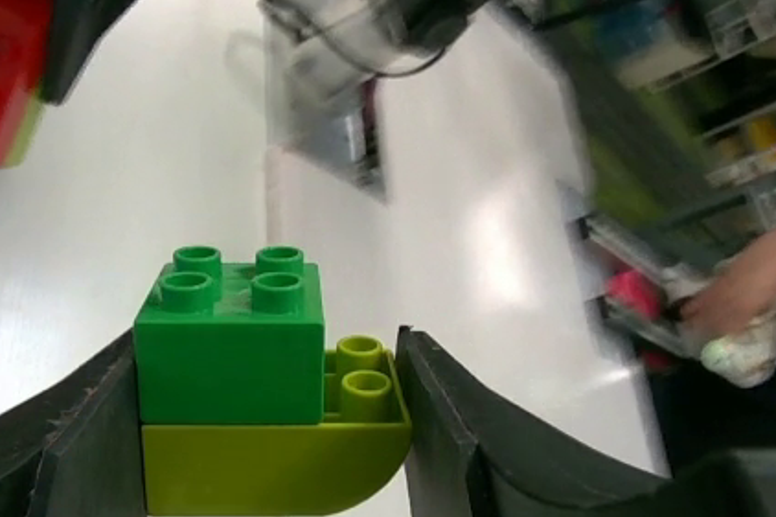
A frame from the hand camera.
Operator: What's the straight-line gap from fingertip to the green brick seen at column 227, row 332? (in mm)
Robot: 34 mm
